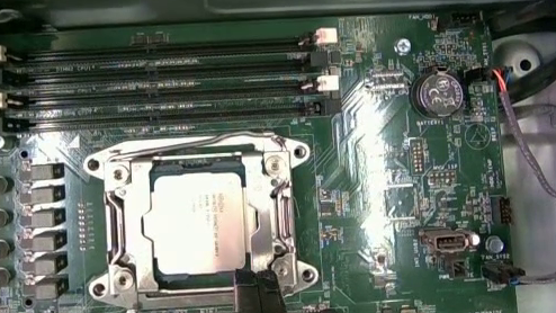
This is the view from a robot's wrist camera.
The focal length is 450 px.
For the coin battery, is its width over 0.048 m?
No
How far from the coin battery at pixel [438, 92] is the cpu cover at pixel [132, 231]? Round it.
Around 0.15 m
